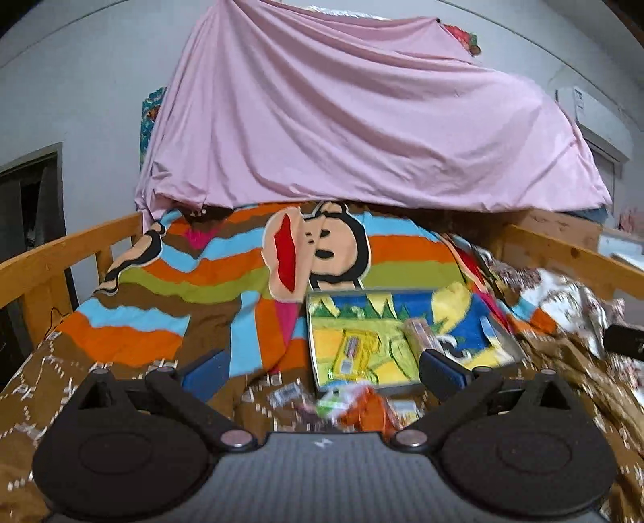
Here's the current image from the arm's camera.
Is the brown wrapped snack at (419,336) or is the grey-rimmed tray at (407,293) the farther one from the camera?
the grey-rimmed tray
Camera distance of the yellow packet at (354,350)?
around 45 centimeters
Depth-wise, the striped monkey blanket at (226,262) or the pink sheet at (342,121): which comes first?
the striped monkey blanket
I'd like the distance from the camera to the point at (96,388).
around 7 centimeters
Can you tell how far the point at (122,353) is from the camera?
around 31 centimeters
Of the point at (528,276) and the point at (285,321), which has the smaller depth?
the point at (285,321)
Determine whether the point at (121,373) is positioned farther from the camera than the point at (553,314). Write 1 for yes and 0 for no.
0
